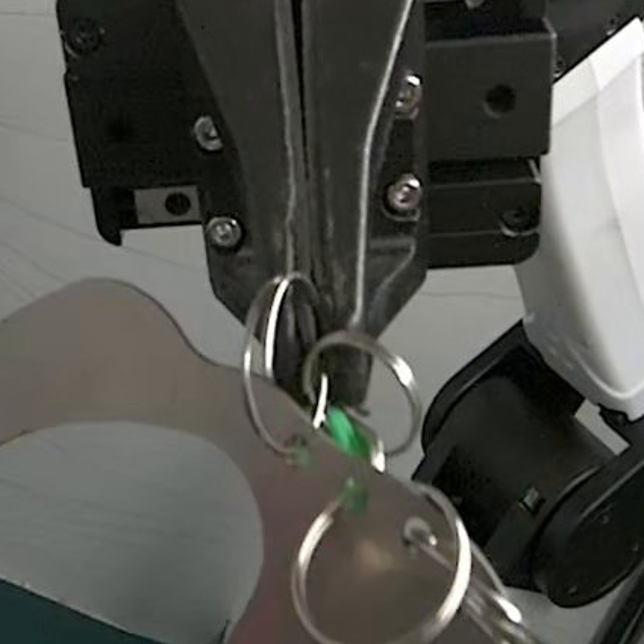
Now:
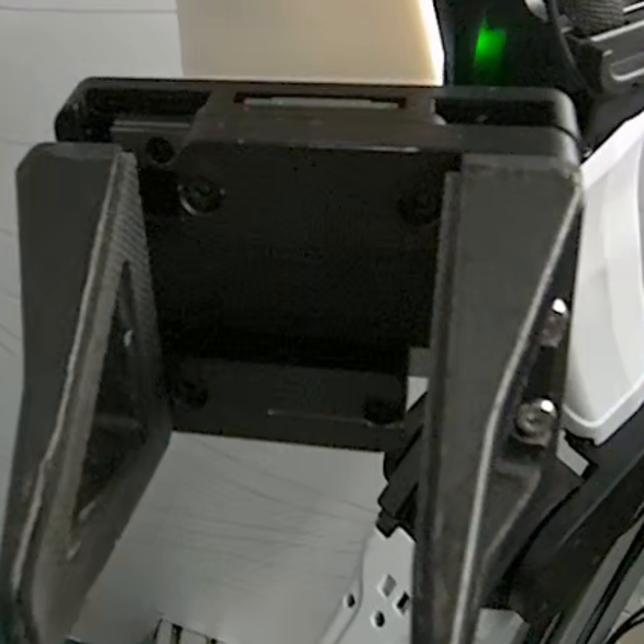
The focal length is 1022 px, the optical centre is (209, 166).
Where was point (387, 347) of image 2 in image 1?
moved
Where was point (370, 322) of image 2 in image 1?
moved
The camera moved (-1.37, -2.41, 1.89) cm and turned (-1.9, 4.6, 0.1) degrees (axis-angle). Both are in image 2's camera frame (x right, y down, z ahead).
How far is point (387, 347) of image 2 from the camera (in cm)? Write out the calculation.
Same point in image 1: it moved, so can't triangulate
Estimated depth: about 20.6 cm
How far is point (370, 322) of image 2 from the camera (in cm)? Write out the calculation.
Same point in image 1: it moved, so can't triangulate
Estimated depth: about 20.4 cm
